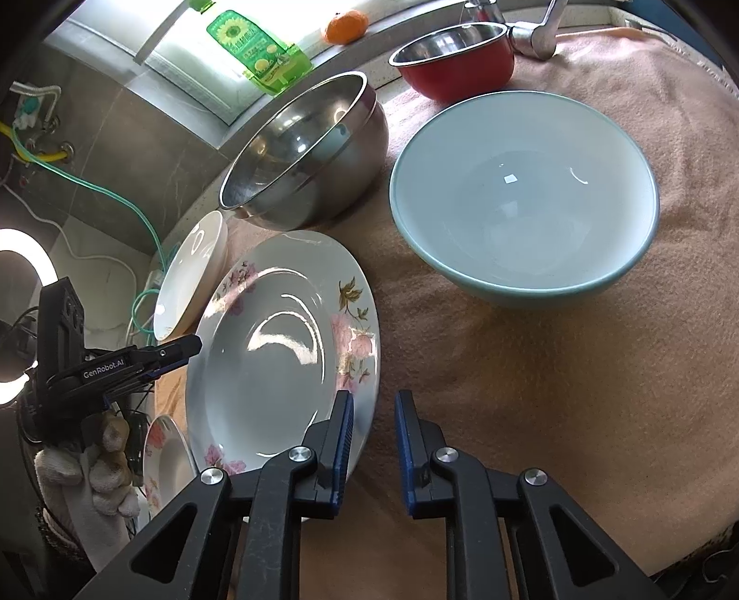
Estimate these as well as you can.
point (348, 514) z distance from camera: 0.128 metres
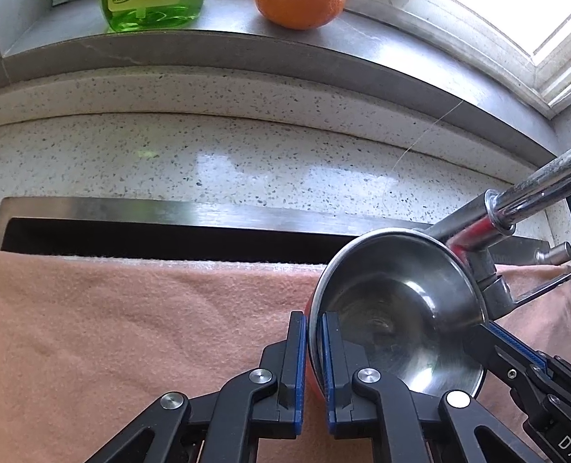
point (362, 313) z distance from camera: 0.158 metres
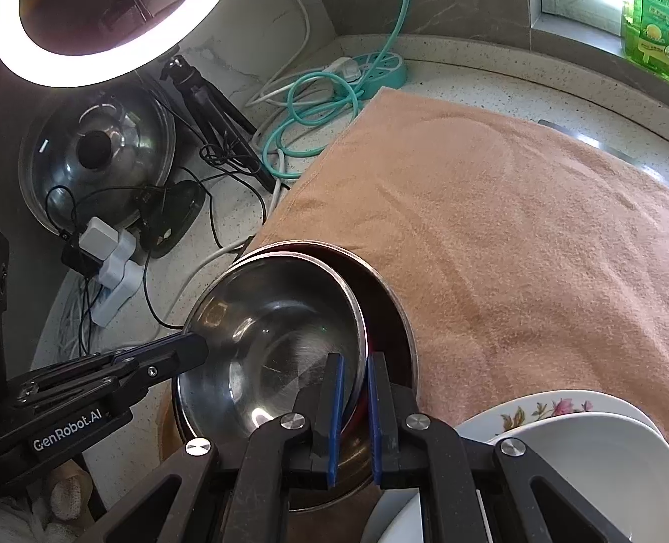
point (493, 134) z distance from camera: 0.245 metres
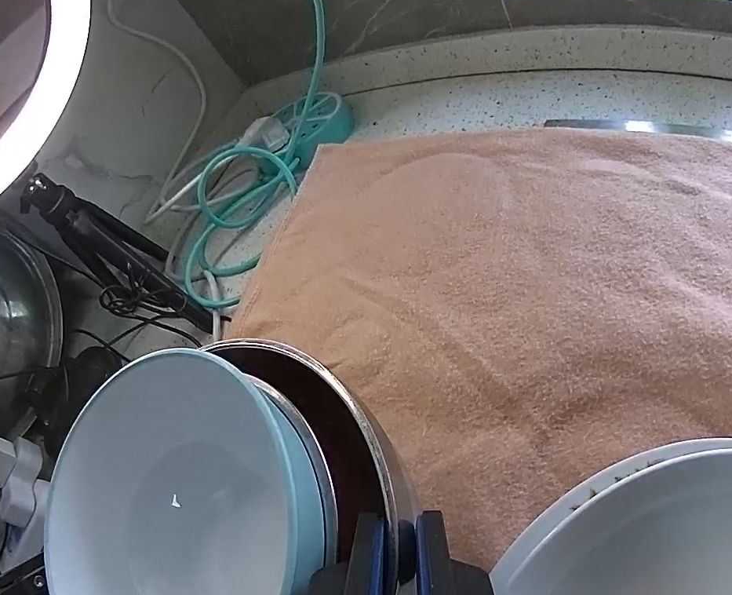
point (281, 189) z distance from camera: 0.486 metres
